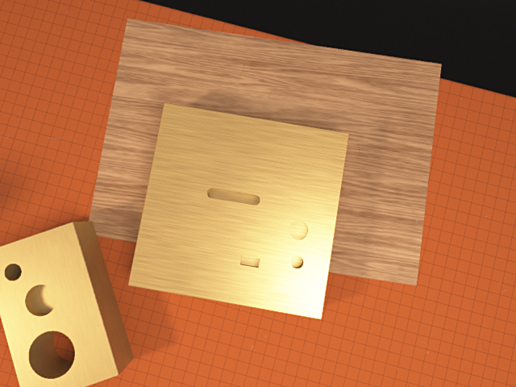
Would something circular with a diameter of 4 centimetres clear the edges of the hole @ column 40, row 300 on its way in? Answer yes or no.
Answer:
No.
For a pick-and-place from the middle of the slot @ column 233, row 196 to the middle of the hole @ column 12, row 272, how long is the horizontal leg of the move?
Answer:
22 centimetres.
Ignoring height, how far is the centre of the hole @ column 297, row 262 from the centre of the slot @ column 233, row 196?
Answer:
9 centimetres.
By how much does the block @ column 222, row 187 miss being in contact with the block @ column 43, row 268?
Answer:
3 centimetres.
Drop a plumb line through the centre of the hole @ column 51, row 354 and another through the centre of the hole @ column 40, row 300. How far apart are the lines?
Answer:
5 centimetres.
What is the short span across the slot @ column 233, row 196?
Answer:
1 centimetre.
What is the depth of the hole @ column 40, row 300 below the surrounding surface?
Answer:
1 centimetre.
